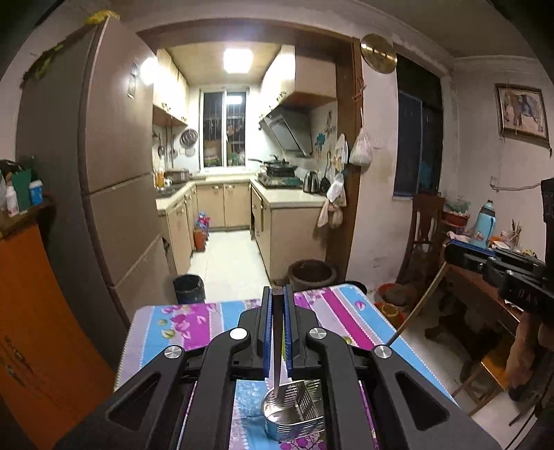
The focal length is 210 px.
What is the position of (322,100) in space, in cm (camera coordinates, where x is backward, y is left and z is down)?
(-152.0, -39.2, -114.3)

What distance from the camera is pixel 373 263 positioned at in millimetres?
1690

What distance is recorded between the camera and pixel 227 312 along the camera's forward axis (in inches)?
23.44

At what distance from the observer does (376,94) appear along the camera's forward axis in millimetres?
1150

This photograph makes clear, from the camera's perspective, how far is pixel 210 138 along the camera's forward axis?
9.985 ft

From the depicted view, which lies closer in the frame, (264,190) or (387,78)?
(387,78)

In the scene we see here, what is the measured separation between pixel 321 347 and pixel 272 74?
99.36 inches

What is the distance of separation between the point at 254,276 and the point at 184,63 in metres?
2.538

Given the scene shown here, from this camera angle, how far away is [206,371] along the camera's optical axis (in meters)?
0.059

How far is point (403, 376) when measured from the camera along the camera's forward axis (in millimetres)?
51

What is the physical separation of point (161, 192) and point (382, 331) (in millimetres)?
2373

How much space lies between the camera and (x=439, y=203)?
1.522m

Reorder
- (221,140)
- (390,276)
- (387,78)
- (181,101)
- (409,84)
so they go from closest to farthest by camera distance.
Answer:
(387,78), (409,84), (390,276), (181,101), (221,140)

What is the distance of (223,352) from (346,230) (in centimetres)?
158.5

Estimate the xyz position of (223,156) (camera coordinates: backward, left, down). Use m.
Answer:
(-3.214, 0.845, -1.270)

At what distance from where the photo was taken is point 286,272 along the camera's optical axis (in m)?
1.885

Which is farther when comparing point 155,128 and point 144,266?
point 155,128

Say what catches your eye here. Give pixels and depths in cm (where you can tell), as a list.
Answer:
- steel utensil holder (297,415): 30.4 cm
- cluttered wooden table (485,283)
- floral tablecloth (194,322): 54.7 cm
- orange cabinet (35,311)
- tall fridge (103,172): 53.3 cm
- brown crock (311,273): 176.3 cm
